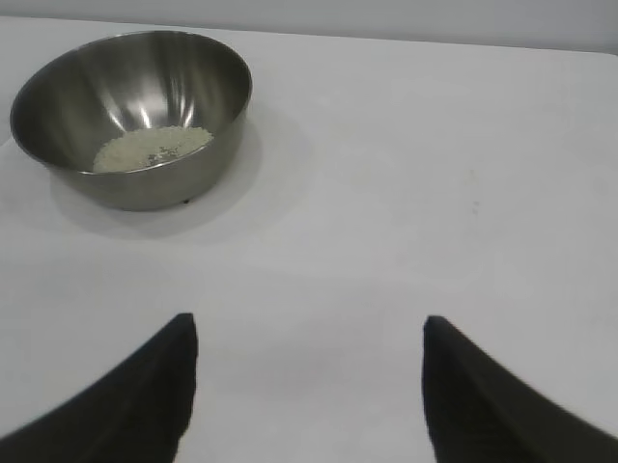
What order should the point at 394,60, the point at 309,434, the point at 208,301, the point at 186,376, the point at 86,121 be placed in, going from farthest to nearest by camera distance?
the point at 394,60, the point at 86,121, the point at 208,301, the point at 309,434, the point at 186,376

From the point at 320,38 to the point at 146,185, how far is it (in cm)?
36.7

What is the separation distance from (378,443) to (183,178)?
260 millimetres

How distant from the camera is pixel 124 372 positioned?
9.1cm

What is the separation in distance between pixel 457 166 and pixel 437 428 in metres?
0.409

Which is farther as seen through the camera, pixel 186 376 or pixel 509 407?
pixel 186 376

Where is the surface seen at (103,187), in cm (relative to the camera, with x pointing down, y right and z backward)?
(-2.8, -17.2, -41.2)

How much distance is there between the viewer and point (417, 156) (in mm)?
502

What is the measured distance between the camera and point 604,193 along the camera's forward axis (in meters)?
0.457

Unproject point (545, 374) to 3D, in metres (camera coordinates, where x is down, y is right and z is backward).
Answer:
(0.107, 0.161, -0.347)

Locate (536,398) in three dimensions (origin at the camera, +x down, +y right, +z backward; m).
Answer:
(0.031, 0.038, -0.086)

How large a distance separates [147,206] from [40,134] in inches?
4.75

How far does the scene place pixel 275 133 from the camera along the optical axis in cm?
53.8

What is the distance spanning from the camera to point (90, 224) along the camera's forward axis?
0.460 m

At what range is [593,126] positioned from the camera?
1.709 feet

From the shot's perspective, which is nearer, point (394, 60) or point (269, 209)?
point (269, 209)

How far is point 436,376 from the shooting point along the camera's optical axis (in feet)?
0.360

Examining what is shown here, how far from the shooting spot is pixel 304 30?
0.722 m

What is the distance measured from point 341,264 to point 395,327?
71 mm

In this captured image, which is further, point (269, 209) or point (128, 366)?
point (269, 209)

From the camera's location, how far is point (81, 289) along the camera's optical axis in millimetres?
410

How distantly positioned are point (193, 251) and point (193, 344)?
32.6 cm

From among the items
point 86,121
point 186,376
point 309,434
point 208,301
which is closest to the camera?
point 186,376
